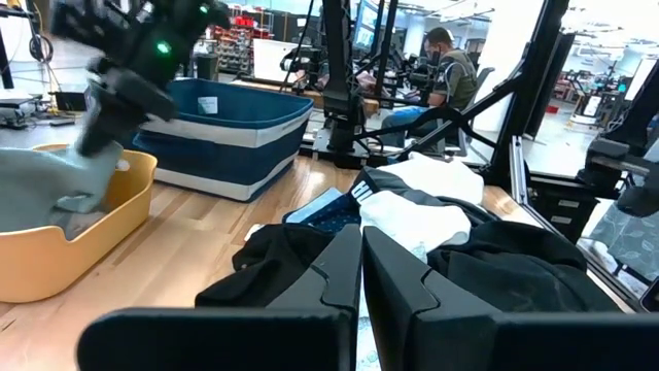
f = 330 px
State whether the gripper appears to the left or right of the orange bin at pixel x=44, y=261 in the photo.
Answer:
right
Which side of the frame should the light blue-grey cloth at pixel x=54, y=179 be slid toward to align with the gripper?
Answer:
right
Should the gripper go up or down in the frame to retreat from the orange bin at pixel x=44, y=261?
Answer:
up
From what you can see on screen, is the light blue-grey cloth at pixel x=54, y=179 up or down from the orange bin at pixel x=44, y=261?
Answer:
up
